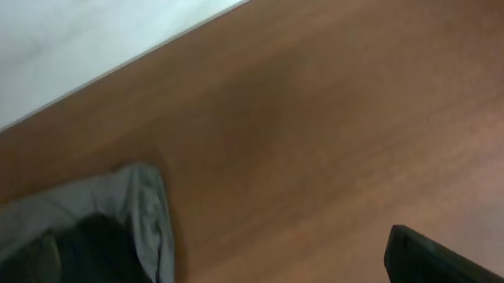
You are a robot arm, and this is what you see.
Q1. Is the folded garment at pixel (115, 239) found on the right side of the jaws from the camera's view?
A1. no

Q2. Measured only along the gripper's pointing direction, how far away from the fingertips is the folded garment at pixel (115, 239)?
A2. It's 10.9 inches.

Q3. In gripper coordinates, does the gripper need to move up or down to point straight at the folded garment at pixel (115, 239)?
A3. Move the gripper down.

